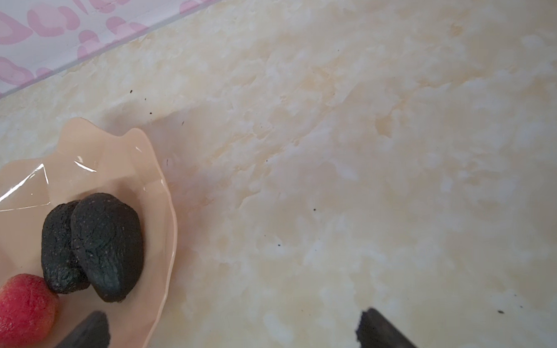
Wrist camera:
From the camera, how far is point (371, 279) (cm)?

Roughly 23.1 centimetres from the viewpoint.

So which is further, point (148, 330) or point (369, 72)?

point (369, 72)

How far does the camera sit from point (98, 274) (cm)?

It's roughly 21.5 centimetres from the lens.

I'm wondering how far point (26, 231) is from point (98, 274). Measure in cm.

It's about 13.5 centimetres.

how about point (454, 126), is it farther than 60 centimetres from the camera
(Y/N)

N

